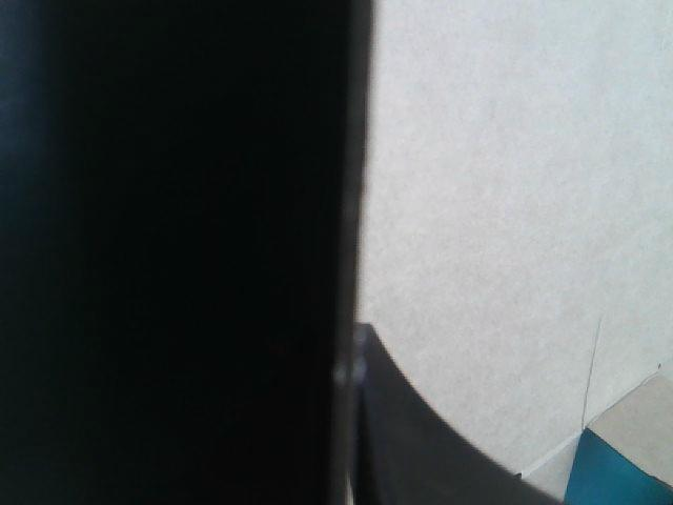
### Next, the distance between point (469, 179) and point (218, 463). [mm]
127 mm.

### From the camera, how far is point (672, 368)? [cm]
38.3 cm.

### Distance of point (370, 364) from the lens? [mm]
95 mm.

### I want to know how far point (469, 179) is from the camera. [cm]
17.0 cm.

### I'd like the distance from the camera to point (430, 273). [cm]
17.1 cm.

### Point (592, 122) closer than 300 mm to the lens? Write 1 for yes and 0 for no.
1

